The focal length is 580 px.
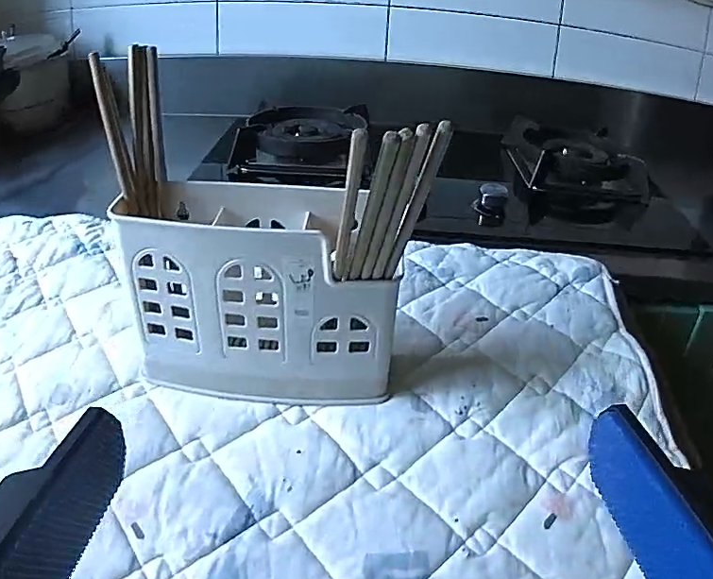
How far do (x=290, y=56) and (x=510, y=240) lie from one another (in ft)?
1.945

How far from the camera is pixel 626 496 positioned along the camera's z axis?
0.094 meters

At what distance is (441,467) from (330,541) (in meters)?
0.094

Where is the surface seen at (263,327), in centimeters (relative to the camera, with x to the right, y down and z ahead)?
(-6.3, 2.6, 39.3)

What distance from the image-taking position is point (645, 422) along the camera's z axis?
16.24 inches

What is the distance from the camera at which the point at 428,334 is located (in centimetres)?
50.3

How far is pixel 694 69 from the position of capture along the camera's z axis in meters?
1.000

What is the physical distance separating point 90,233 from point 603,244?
25.17 inches

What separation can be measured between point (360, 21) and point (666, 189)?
63.8cm

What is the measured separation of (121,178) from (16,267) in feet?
0.925

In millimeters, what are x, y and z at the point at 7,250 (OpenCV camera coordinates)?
(-400, -39, 581)

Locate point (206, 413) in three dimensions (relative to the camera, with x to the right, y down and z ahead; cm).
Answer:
(-10.9, 9.1, 41.0)

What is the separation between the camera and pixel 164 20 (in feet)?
3.370

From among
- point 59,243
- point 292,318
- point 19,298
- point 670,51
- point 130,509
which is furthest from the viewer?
point 670,51

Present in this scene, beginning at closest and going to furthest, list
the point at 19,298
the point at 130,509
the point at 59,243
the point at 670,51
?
the point at 130,509 → the point at 19,298 → the point at 59,243 → the point at 670,51

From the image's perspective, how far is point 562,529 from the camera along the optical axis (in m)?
0.334

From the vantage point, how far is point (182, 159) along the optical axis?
89.6cm

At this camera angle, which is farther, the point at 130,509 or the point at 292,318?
the point at 292,318

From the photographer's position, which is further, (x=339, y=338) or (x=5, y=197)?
(x=5, y=197)

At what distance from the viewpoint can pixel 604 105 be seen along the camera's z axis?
103.7 cm

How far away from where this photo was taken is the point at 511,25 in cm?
99.8

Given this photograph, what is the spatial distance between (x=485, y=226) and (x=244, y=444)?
471 millimetres

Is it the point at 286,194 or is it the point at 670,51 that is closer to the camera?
the point at 286,194
